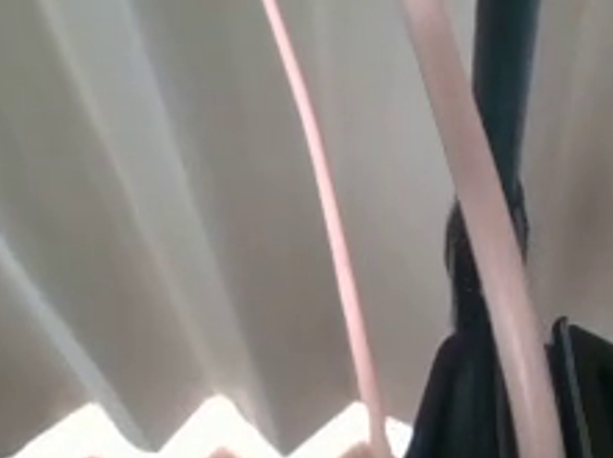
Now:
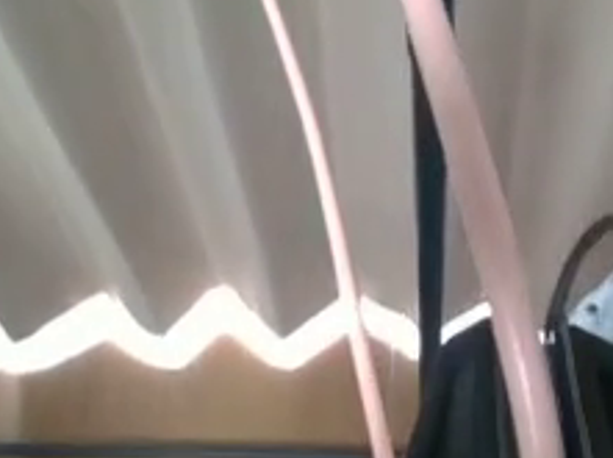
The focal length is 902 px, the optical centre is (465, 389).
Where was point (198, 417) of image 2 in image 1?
out of view
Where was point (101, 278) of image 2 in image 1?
[83, 392]
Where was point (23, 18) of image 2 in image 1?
[5, 165]
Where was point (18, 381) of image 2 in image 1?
out of view
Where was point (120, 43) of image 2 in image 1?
[115, 186]
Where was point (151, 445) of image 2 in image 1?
out of view
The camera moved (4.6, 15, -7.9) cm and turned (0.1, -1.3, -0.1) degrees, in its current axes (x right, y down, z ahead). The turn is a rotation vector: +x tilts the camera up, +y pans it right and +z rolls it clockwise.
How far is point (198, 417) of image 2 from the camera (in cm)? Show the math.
Same point in image 1: out of view, so can't triangulate
Depth ≈ 112.6 cm
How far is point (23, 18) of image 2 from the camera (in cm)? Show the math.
Same point in image 1: (5, 165)
Lens distortion: too large to triangulate
Depth ≈ 76.9 cm
